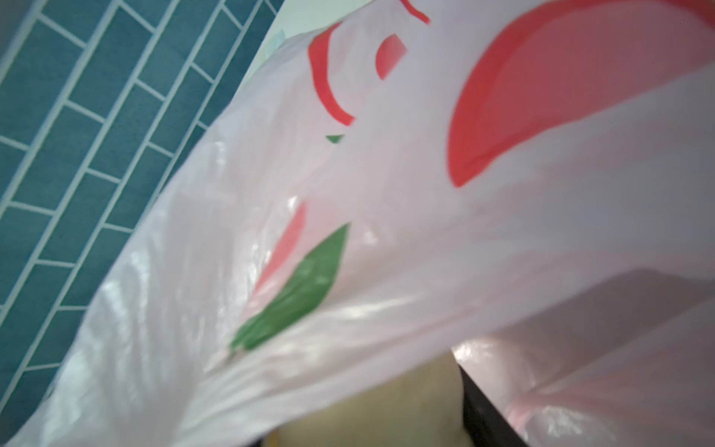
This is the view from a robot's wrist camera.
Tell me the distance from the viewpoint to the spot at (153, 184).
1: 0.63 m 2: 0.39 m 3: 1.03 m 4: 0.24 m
2
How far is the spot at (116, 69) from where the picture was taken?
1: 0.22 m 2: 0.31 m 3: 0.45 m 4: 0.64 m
2
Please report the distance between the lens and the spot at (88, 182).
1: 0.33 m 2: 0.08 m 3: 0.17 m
1
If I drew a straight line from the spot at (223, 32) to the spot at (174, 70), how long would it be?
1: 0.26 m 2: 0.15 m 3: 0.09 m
3
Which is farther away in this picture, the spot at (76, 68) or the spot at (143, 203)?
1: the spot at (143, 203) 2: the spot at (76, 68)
1
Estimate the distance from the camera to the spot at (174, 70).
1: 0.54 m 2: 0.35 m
2
